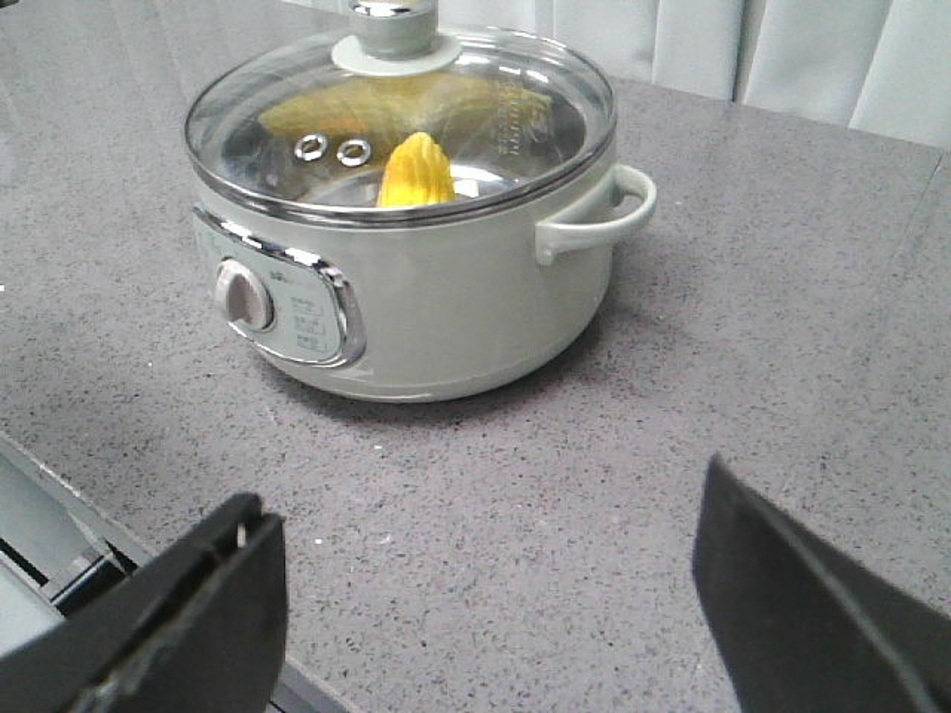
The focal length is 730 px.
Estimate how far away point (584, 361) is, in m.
0.450
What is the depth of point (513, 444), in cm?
40.3
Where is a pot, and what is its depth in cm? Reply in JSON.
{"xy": [413, 297], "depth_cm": 35.0}
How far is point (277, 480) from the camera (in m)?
0.390
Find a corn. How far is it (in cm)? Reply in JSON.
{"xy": [418, 178], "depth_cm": 42.8}
